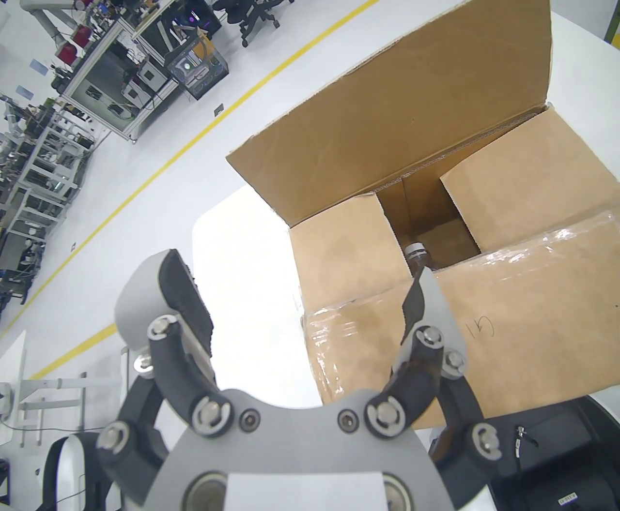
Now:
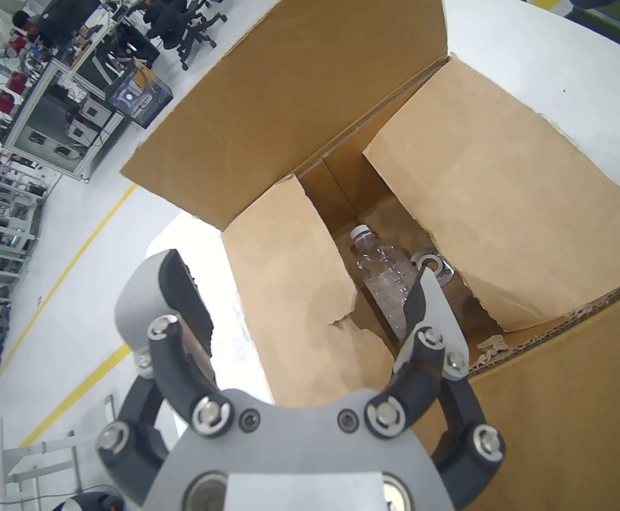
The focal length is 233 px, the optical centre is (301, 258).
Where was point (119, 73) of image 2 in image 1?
[181, 41]
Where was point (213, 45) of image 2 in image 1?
[276, 25]
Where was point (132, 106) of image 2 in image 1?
[189, 75]
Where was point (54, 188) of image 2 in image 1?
[102, 143]
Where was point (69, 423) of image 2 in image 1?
[84, 364]
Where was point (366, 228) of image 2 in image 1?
[421, 247]
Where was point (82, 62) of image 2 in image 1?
[147, 25]
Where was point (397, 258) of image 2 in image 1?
hidden
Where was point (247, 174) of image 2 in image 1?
[330, 181]
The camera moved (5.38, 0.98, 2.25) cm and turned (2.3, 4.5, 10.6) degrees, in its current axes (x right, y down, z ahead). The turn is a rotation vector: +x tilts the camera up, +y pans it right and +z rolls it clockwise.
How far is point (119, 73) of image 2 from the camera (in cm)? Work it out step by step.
Same point in image 1: (181, 41)
Lens distortion: too large to triangulate
Depth ≈ 219.9 cm
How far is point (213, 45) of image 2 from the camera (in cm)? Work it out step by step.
Same point in image 1: (276, 25)
Lens distortion: too large to triangulate
Depth ≈ 219.1 cm
